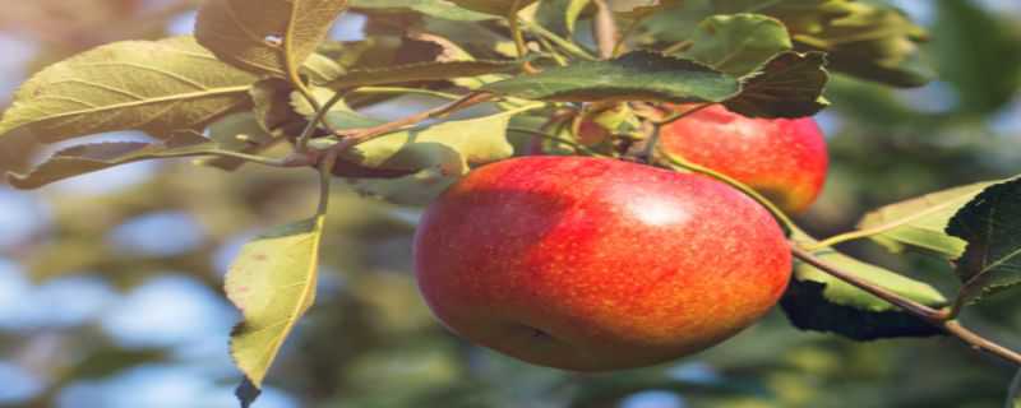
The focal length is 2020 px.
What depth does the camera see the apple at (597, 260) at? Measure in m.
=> approx. 0.431 metres
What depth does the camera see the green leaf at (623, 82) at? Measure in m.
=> approx. 0.395 metres
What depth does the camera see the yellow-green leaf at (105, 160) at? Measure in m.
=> approx. 0.422 metres
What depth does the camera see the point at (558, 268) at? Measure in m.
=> approx. 0.431 metres
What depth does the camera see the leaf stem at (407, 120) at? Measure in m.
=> approx. 0.433 metres
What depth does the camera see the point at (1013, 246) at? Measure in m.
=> approx. 0.440 metres
